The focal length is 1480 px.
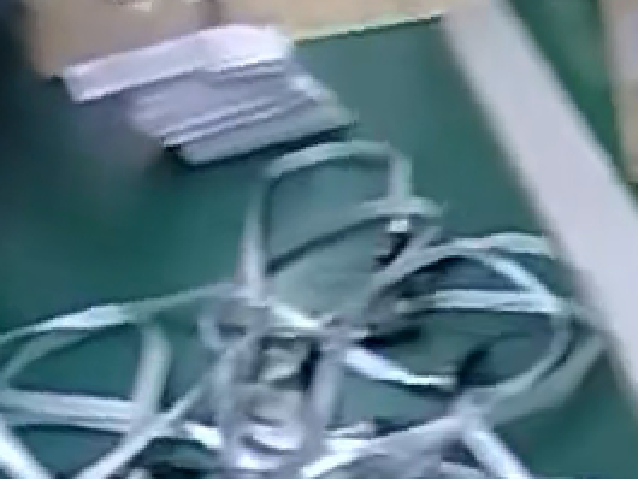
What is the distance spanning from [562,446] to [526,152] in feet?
1.63

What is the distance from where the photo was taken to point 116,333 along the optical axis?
2.153ft

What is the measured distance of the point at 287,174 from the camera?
804mm

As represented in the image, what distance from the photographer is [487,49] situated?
3.223 ft

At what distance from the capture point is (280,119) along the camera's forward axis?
82.9 centimetres

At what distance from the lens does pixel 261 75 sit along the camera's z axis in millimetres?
822

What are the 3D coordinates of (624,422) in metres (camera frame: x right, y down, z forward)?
(0.112, 0.067, 0.535)

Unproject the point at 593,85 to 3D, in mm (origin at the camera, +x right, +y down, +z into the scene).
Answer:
(187, -105, 997)

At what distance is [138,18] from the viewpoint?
3.871ft

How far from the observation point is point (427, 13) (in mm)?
1012

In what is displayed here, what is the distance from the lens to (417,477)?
51.8cm

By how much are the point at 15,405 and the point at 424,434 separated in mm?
194

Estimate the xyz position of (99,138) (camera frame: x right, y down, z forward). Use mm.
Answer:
(-123, -57, 858)

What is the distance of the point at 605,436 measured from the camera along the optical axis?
0.53 meters

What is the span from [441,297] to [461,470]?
13.4cm
